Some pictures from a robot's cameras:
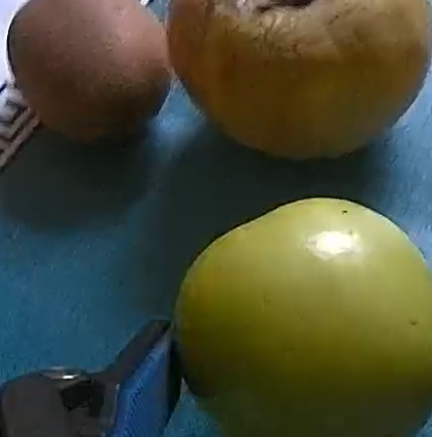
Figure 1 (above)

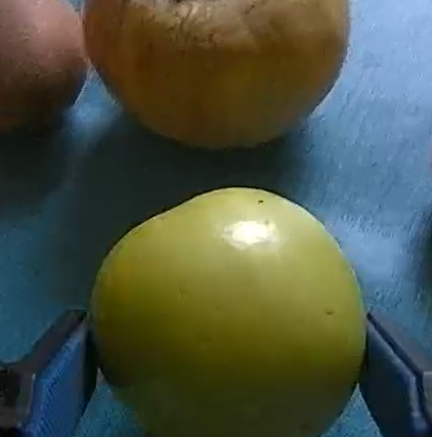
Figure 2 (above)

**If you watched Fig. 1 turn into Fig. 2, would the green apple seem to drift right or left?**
Left.

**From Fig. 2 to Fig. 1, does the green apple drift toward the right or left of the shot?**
Right.

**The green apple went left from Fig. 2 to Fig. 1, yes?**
No.

